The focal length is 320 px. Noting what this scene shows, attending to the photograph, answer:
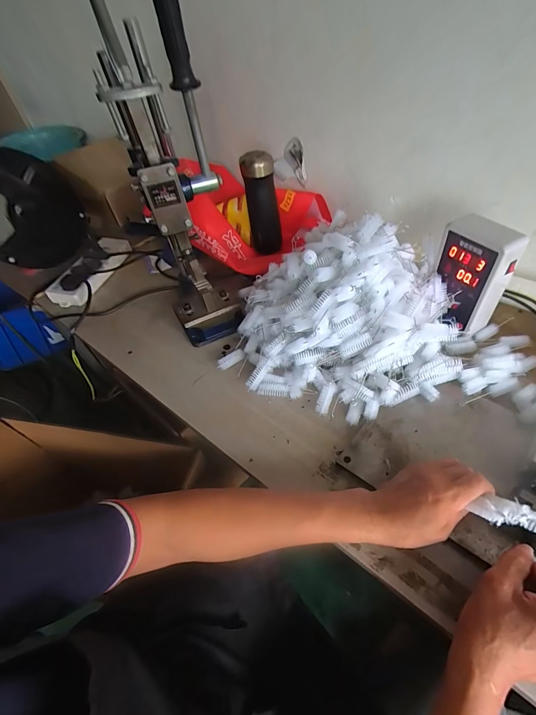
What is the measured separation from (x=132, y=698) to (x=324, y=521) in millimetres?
212

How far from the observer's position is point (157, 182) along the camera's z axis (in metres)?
0.508

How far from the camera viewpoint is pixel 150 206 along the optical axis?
1.735ft

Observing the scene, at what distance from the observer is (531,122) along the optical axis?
0.504 meters

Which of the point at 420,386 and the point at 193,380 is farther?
the point at 193,380

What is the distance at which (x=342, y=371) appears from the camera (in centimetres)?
50.2

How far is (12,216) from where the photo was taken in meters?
0.804

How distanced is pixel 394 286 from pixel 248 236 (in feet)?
1.743

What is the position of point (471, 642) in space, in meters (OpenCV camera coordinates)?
(0.179, 0.253, 0.237)

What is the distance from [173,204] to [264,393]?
31.4cm

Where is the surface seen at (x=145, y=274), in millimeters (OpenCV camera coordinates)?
(-290, -192, 852)

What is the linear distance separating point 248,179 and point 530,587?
0.817 metres

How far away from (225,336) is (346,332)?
10.34 inches

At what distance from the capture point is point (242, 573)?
0.515 m

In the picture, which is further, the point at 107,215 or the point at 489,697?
the point at 107,215

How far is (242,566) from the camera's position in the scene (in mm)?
525

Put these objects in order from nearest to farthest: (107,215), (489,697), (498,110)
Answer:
(489,697)
(498,110)
(107,215)

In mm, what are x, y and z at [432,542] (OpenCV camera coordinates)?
(176, 198, 302)

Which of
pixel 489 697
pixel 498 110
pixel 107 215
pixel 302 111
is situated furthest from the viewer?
pixel 107 215

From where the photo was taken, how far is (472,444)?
406 millimetres

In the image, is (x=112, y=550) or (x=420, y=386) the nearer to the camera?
(x=112, y=550)

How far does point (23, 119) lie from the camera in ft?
5.237

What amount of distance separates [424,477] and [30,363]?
6.022 feet
